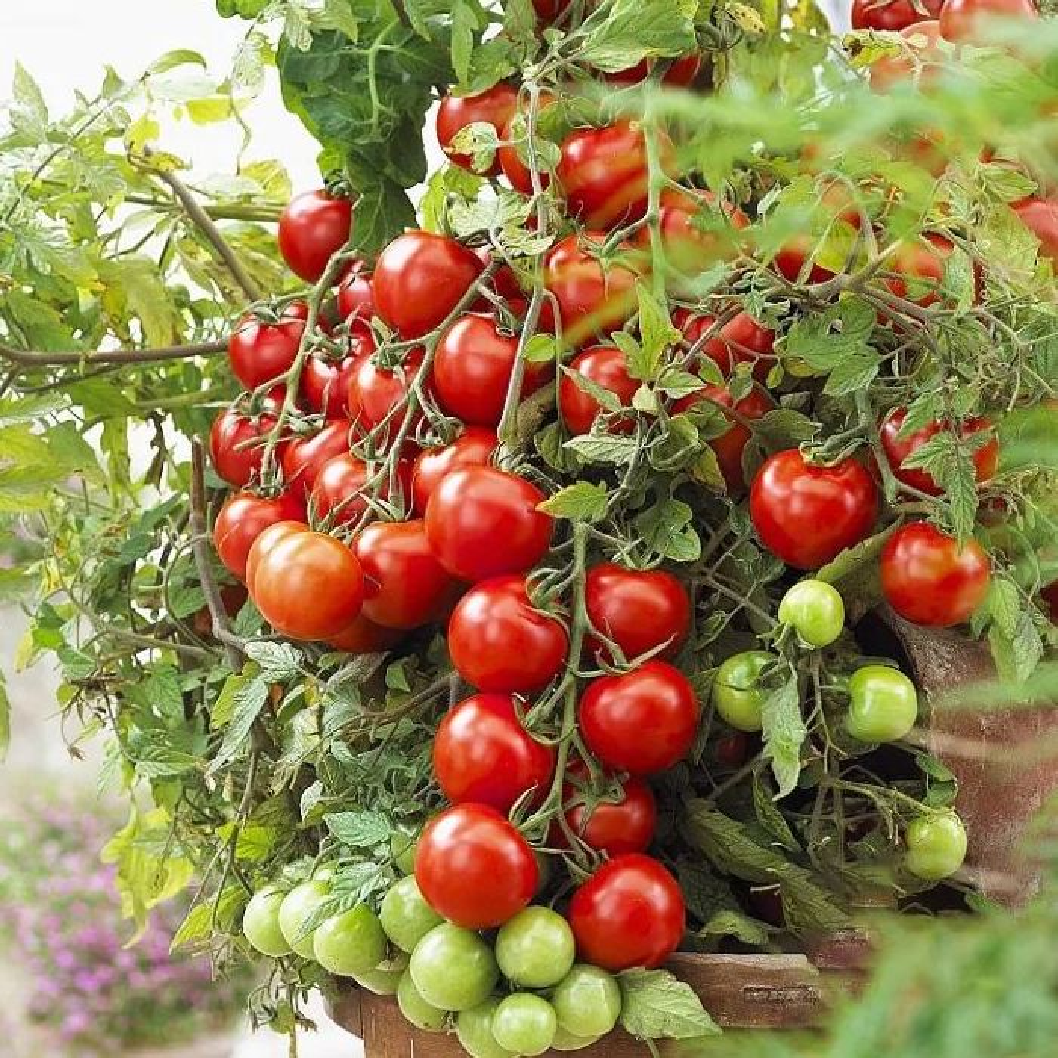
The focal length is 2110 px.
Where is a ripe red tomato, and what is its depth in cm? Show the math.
Location: (812, 508)
Opposite edges: (750, 508), (877, 508)
Span in pixels = 877 - 750 = 127 px
Real span ≈ 4.0 cm
Distance = focal length × real span / span in pixels = 2110 × 4.0 / 127 = 66.5 cm
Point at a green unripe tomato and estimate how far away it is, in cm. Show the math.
Location: (454, 968)
Opposite edges: (417, 943), (490, 993)
Span in pixels = √((490 - 417)² + (993 - 943)²) = 88 px
Real span ≈ 2.7 cm
Distance = focal length × real span / span in pixels = 2110 × 2.7 / 88 = 64.7 cm
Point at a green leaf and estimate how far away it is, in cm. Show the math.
Location: (662, 1007)
Opposite edges: (621, 989), (718, 1033)
Span in pixels = √((718 - 621)² + (1033 - 989)²) = 107 px
Real span ≈ 3.2 cm
Distance = focal length × real span / span in pixels = 2110 × 3.2 / 107 = 63.1 cm
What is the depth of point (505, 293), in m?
0.750
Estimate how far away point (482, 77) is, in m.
0.756
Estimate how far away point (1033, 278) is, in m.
0.677
